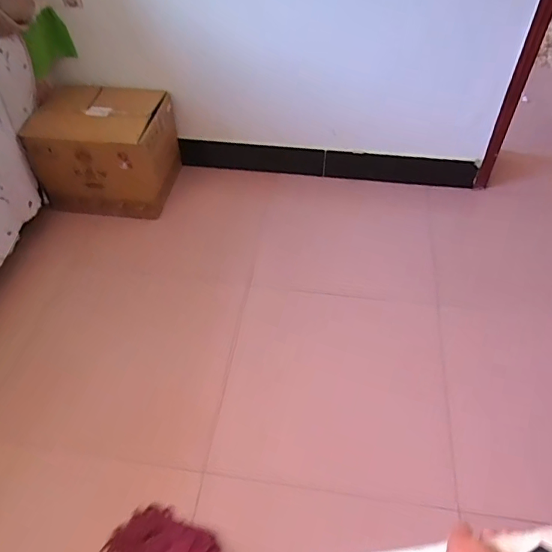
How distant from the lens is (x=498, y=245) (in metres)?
1.749

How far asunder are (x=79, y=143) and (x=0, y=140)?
219mm

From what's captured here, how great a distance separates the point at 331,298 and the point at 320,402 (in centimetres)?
31.7

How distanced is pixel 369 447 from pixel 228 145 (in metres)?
1.212

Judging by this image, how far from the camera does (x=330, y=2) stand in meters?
1.137

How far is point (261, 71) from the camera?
61.16 inches

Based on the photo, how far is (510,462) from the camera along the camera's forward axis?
1.267m

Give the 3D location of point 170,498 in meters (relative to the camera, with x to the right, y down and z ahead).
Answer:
(-0.253, 0.531, 1.132)

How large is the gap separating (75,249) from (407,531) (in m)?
1.313

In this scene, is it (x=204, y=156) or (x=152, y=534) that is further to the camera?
(x=204, y=156)

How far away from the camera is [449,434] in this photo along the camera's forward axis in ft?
4.332

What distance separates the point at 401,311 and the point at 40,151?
1.269 meters

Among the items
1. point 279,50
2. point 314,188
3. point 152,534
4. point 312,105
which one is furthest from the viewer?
point 314,188

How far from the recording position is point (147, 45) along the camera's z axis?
1.588 meters

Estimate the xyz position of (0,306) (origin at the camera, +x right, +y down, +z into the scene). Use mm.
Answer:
(-839, 92, 1446)

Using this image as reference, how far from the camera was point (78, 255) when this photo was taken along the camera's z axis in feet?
5.323

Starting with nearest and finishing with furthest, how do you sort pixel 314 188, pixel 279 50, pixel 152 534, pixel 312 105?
pixel 152 534
pixel 279 50
pixel 312 105
pixel 314 188

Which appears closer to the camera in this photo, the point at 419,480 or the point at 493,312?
the point at 419,480

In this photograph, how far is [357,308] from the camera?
4.792ft

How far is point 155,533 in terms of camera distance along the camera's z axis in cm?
102.9

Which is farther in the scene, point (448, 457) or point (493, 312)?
point (493, 312)

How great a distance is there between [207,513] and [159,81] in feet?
4.663

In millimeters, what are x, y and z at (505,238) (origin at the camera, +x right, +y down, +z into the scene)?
(853, -139, 1762)
